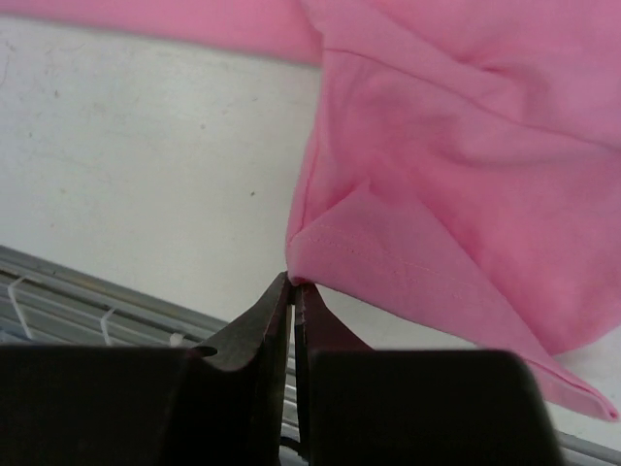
Is the surface at (238, 336) farther from the camera than the surface at (483, 109), or is it the other way around? Return JSON. -> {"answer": "surface at (483, 109)"}
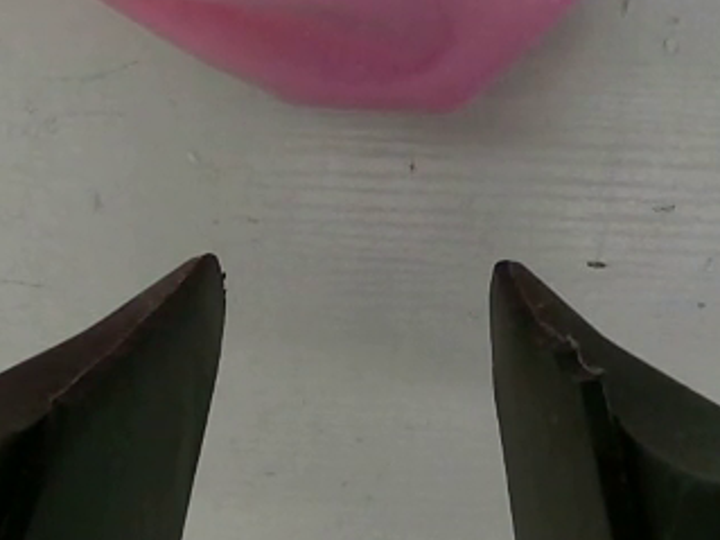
Is the surface at (429, 202) farther from the camera than the surface at (134, 403), or is it the other way around? Return JSON. -> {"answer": "surface at (429, 202)"}
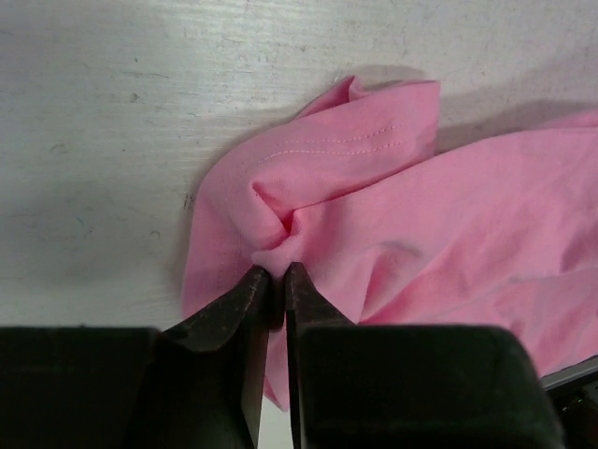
Is the surface at (181, 27) farther from the camera than the surface at (300, 75), or is it the other way around? Return JSON. -> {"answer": "surface at (300, 75)"}
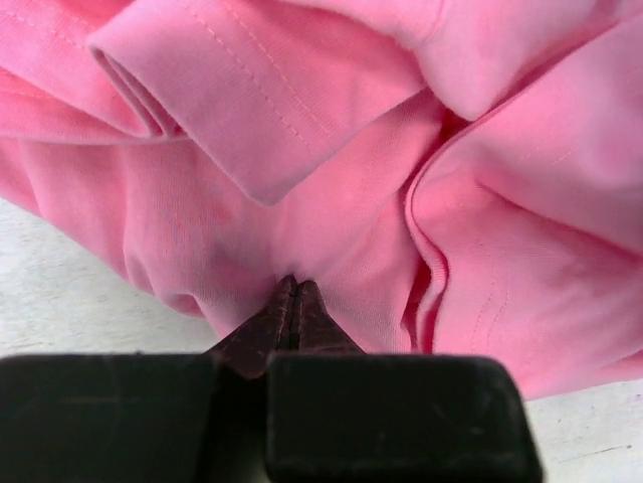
Is the surface at (191, 219) farther from the camera than the surface at (605, 360), or is it the other way around? Return JSON. -> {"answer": "surface at (605, 360)"}
